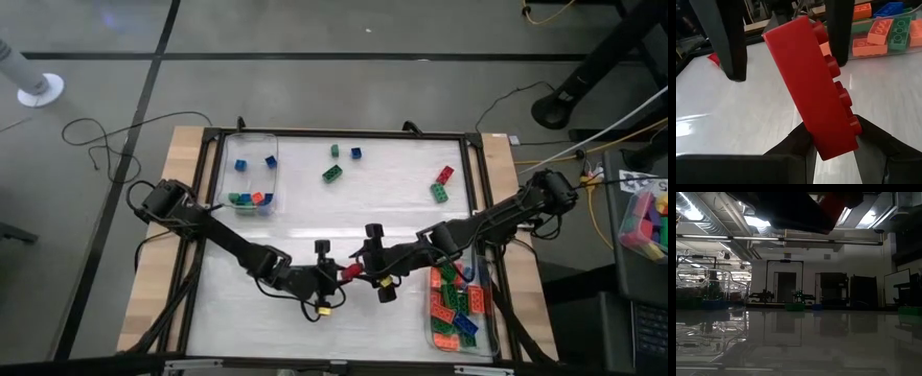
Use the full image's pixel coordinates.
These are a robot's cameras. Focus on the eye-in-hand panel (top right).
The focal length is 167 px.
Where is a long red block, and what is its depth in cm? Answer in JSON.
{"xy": [811, 81], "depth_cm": 7.5}
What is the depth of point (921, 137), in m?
0.212
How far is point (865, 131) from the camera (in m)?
0.079
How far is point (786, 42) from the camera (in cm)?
7.1
